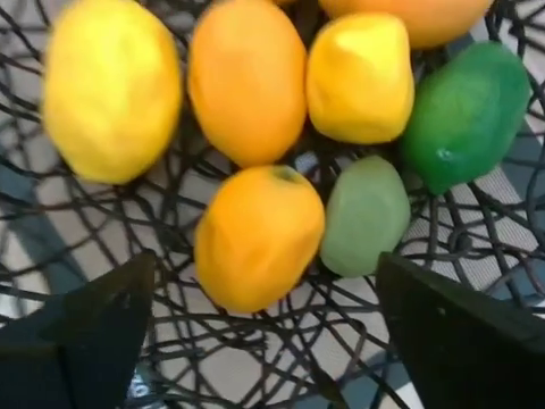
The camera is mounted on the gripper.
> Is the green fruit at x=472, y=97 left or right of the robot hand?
Right
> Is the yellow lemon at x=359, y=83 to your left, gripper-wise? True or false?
False
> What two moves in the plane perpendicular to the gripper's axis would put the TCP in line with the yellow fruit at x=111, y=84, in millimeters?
60 mm left and 50 mm up
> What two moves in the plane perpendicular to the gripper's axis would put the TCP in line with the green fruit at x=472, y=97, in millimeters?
95 mm right and 45 mm up
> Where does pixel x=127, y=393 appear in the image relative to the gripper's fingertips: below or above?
Below
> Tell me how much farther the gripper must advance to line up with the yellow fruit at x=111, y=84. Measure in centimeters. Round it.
7 cm
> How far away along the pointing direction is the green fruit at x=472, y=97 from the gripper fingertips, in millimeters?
71 mm
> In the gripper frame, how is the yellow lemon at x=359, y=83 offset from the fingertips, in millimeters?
42 mm right, 50 mm up and 64 mm forward
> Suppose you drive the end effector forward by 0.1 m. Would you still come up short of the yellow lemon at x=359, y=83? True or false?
False
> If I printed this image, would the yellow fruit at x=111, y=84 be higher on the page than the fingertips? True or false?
True
